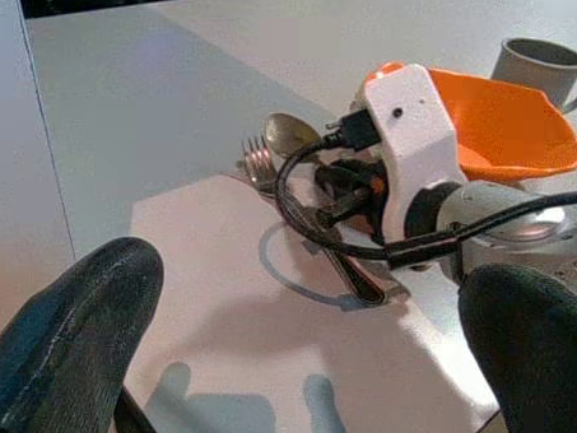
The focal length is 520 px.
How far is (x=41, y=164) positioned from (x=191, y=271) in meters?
0.19

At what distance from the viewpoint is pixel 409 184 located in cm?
29.3

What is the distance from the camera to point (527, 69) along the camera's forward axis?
0.51m

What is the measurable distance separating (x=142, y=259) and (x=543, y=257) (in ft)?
0.64

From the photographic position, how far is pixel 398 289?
0.35 meters

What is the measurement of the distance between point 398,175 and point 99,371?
0.24 metres

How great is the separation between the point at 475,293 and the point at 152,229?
29.8 centimetres

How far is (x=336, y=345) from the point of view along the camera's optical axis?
30.4 centimetres

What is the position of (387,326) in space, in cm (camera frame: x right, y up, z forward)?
(6.1, -6.9, 32.1)

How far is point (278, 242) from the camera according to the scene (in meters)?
0.37

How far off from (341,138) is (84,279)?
0.776 ft

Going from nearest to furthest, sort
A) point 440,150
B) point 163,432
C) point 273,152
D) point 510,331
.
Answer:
point 510,331 < point 163,432 < point 440,150 < point 273,152

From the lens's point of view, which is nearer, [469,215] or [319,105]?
[469,215]

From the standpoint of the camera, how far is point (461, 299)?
0.343 feet

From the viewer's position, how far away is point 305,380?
0.929 ft

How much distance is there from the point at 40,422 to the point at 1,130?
0.11 m

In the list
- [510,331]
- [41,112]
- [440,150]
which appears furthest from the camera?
[440,150]

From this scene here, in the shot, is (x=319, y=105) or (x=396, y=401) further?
(x=319, y=105)

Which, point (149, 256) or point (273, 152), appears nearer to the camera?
point (149, 256)

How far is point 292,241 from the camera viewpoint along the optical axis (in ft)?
1.23

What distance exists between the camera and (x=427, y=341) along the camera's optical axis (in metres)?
0.32

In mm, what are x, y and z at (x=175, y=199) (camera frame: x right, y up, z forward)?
(-88, 13, 397)

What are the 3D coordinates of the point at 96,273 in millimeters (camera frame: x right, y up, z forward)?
(-31, -9, 81)
